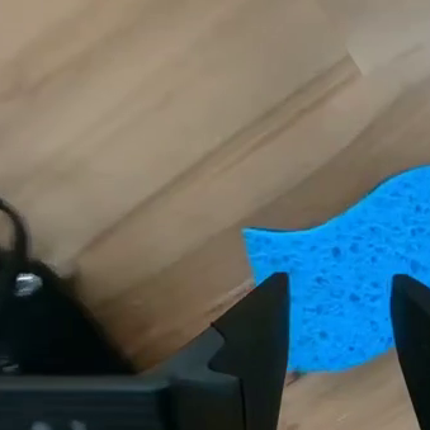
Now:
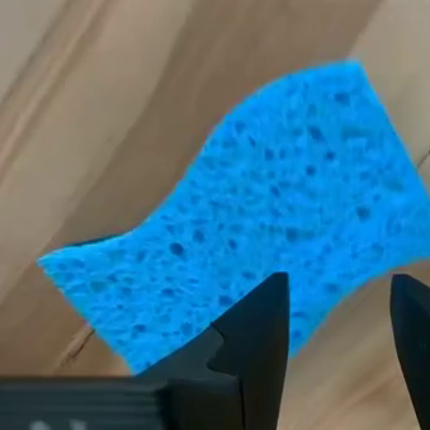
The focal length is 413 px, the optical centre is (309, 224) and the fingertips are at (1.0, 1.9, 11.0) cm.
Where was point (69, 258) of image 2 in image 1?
[264, 236]
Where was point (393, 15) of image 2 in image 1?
out of view
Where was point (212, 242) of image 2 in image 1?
[360, 254]
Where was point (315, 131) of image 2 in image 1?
out of view
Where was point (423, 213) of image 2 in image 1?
out of view
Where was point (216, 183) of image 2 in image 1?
[377, 216]
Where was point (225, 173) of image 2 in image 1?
[386, 211]
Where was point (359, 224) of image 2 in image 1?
out of view
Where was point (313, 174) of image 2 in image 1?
out of view
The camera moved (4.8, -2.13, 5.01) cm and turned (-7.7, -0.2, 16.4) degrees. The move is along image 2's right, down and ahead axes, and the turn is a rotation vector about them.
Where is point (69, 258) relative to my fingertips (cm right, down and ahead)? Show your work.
In image 1: (264, 236)
Lens distortion: small
Corrected for the turn = (264, 236) rotated by (7.7, 0.2, -16.4) degrees = (263, 193)
Parallax in x = 263 - 69 = 194 px
Pixels from centre = 263 - 309 = -46 px
Depth = (focal length * move right - pixels from centre * move ahead) / parallax = (413 * 4.8 - (-46) * 5.01) / 194 = (1982.4 - (-230.46)) / 194 = 2212.86 / 194 = 11.4 cm
Right of the camera = (x - centre x) * depth / focal length = (69 - 309) * 11.4 / 413 = -6.6 cm
Down from the camera = (y - centre y) * depth / focal length = (258 - 224) * 11.4 / 413 = 0.9 cm
From the fingertips = (right, down, depth) - fingertips = (-6.6, 0.9, 11.4) - (1.0, 1.9, 11.0) = (-7.6, -1.0, 0.4) cm
Between the fingers? no
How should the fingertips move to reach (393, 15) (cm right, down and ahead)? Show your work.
In image 1: out of view, so can't triangulate
Estimated depth: about 12.1 cm
Right of the camera = (x - centre x) * depth / focal length = (393 - 309) * 12.1 / 413 = 2.5 cm
Down from the camera = (y - centre y) * depth / focal length = (15 - 224) * 12.1 / 413 = -6.1 cm
From the fingertips = (right, down, depth) - fingertips = (2.5, -6.1, 12.1) - (1.0, 1.9, 11.0) = (1.5, -8.0, 1.1) cm
Between the fingers? no
